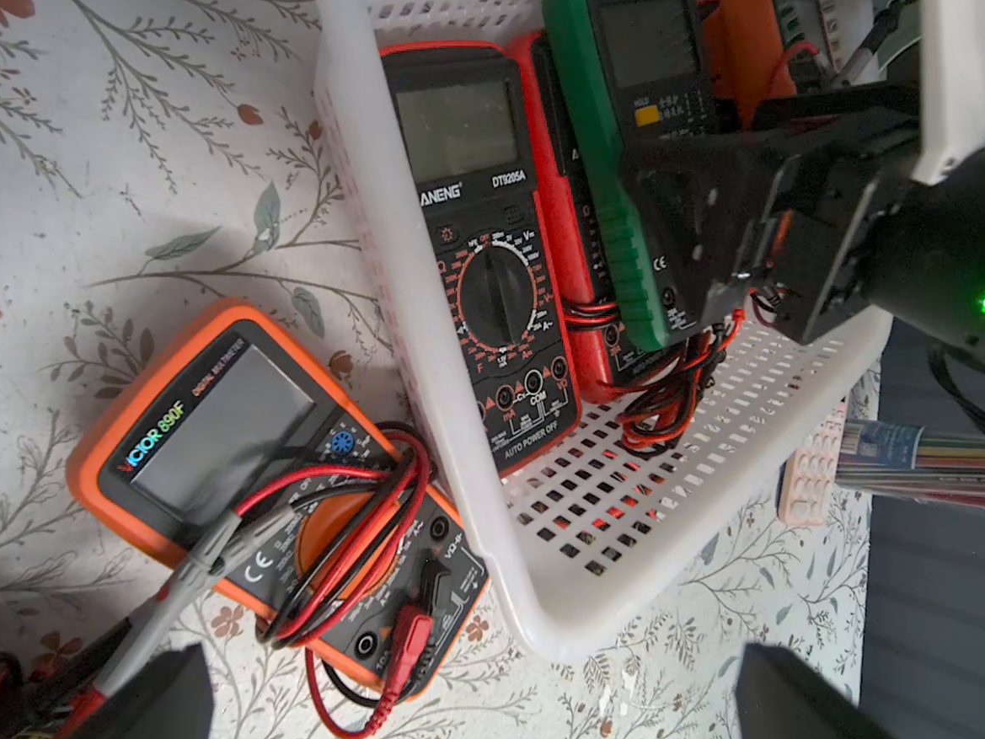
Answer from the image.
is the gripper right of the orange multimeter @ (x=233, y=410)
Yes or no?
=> Yes.
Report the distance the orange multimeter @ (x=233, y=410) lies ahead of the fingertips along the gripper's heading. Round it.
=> Around 10 centimetres.
